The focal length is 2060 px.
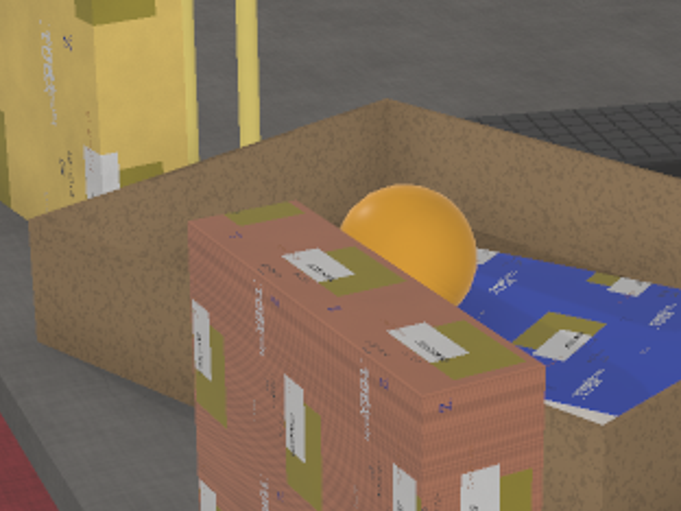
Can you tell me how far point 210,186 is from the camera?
4.152 feet

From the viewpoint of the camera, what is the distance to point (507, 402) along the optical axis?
0.76 meters

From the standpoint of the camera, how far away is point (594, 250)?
1280 mm

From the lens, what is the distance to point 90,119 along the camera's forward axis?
4.124ft

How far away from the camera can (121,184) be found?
1.27 m

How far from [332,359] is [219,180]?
485 mm

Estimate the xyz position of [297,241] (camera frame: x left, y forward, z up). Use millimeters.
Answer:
(18, 878, 6)

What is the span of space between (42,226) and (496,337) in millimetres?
444

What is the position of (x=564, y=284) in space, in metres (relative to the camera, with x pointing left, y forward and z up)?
(-0.129, 1.186, -0.017)

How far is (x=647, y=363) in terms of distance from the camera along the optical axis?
3.560ft

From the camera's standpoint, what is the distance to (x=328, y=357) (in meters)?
0.80

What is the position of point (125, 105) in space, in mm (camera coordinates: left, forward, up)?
(129, 1254, 90)

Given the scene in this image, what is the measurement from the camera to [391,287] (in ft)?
2.72

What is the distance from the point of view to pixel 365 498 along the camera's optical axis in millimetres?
795
